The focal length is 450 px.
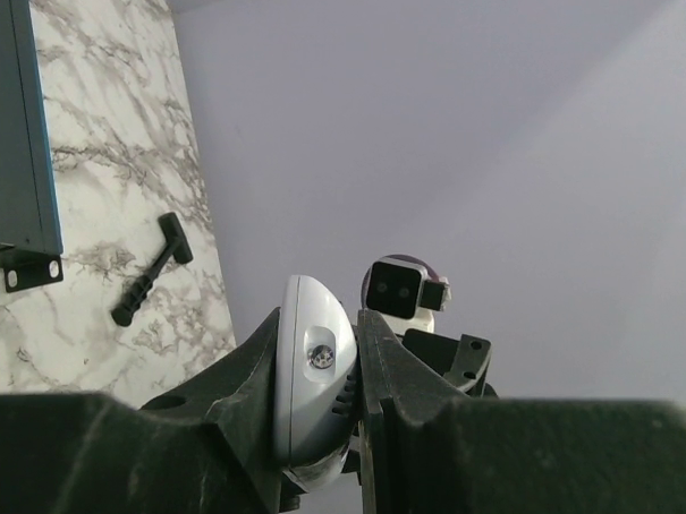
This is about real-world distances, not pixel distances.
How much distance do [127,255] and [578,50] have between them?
841 millimetres

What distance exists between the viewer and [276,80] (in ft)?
2.832

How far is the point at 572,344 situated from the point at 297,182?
1.904ft

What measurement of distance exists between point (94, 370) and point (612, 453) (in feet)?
1.474

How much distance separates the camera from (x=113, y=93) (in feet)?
1.810

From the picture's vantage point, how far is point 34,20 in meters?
0.426

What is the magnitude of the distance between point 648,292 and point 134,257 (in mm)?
828

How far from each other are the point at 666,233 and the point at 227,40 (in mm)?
897

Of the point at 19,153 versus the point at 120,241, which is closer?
the point at 19,153

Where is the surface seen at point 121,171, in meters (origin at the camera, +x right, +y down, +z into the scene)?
(-0.262, -0.101, 0.527)

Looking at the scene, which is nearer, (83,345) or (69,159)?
(83,345)

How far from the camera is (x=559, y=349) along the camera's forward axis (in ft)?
2.563

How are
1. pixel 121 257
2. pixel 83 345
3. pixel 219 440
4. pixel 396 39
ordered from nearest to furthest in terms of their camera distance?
pixel 219 440
pixel 83 345
pixel 121 257
pixel 396 39

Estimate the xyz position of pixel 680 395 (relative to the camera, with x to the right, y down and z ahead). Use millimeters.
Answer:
(594, 244, 759)

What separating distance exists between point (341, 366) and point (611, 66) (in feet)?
3.088

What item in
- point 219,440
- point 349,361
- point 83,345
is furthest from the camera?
point 83,345

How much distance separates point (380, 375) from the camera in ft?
0.297

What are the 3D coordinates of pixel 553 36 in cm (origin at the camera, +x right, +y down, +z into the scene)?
(39.4, -41.1, 82.2)

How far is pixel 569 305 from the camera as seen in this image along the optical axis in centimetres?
78.4

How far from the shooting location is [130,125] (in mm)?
578

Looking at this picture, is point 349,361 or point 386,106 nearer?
point 349,361

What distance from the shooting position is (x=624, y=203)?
2.585 ft

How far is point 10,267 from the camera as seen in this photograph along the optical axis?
0.320 m
